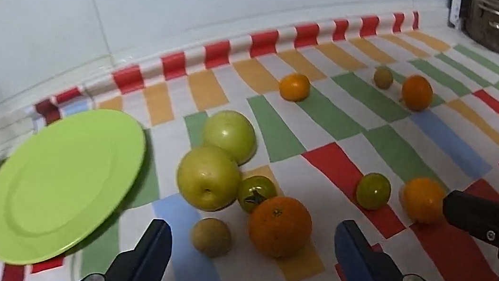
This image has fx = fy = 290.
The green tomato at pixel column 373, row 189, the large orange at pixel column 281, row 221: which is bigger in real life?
The large orange
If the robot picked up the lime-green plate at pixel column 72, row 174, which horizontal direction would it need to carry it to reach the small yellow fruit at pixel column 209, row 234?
Right
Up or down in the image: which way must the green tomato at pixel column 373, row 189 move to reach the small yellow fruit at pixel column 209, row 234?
Down
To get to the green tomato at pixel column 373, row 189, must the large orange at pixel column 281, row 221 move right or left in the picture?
Right
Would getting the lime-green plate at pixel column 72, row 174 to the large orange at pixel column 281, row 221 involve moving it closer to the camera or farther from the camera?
Closer
